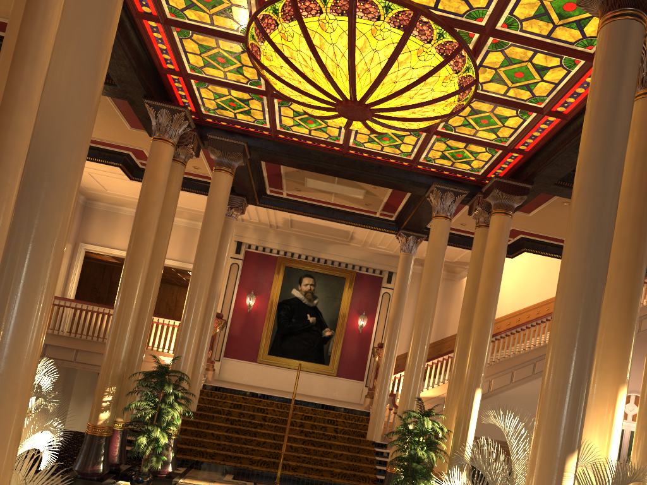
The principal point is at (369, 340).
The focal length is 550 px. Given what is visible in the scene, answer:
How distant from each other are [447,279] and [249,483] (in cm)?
1058

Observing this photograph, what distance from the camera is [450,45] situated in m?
6.08

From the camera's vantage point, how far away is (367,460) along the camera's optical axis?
12.0m

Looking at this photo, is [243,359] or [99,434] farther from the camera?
[243,359]

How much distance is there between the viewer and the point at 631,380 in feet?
62.4

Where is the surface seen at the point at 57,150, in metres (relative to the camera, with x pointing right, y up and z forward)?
(-2.10, 1.28, 3.69)

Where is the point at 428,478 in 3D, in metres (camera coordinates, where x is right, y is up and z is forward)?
(0.97, -2.12, 8.42)

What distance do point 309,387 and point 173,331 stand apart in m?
8.09

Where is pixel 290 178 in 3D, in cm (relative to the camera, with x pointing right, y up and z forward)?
(-167, 344, 1166)

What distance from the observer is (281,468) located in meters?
10.8

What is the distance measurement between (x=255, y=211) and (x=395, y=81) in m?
9.28

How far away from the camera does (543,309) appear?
61.5 ft

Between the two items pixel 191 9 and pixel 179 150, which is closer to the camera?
pixel 191 9

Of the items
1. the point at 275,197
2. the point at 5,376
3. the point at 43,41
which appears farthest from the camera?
the point at 275,197

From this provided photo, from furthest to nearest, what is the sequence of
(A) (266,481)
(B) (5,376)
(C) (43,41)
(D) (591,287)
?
(A) (266,481), (C) (43,41), (D) (591,287), (B) (5,376)

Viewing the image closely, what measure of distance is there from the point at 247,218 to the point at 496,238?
9064mm

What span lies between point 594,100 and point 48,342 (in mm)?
13027

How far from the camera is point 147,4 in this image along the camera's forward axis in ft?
21.4

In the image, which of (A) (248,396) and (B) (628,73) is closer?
(B) (628,73)

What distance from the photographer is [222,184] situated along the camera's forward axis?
937cm

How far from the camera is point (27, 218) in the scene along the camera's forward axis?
3630mm

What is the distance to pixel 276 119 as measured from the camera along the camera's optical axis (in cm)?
897

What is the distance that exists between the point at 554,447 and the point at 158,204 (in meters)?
7.06
